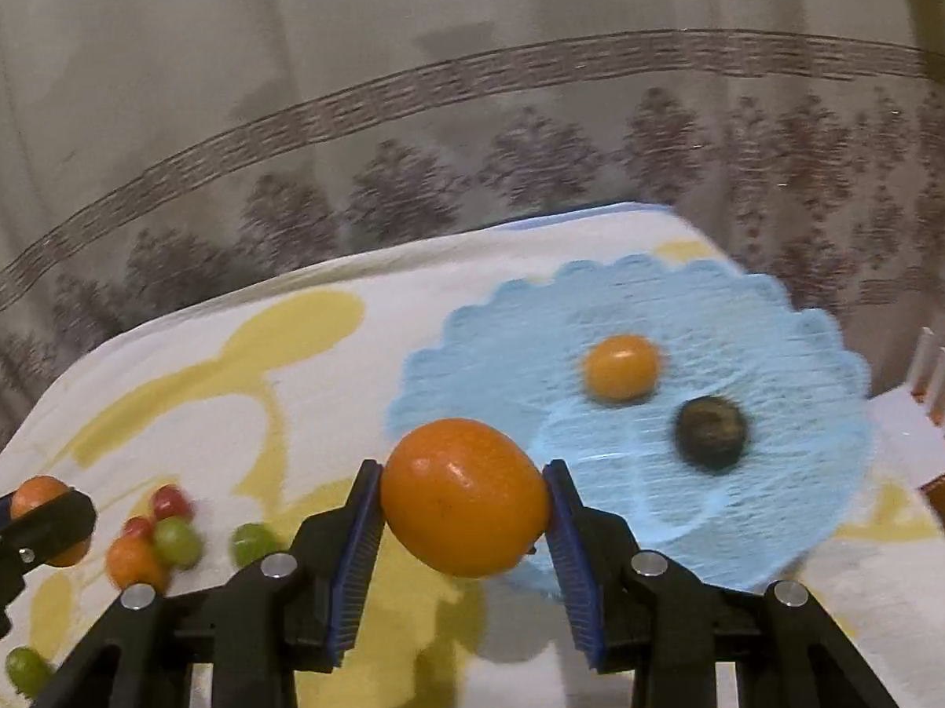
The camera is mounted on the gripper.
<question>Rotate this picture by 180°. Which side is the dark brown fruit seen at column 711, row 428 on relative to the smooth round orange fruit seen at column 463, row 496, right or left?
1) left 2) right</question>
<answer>1) left</answer>
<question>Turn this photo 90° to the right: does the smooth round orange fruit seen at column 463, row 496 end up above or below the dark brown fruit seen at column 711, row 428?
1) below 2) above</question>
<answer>2) above</answer>
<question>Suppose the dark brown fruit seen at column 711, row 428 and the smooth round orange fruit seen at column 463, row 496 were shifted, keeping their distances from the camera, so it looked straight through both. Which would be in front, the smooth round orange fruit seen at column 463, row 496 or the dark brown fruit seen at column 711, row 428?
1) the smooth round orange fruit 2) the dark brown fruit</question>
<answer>1) the smooth round orange fruit</answer>
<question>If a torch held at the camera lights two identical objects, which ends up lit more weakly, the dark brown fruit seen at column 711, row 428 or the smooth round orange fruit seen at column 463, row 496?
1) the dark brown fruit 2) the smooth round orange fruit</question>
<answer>1) the dark brown fruit</answer>
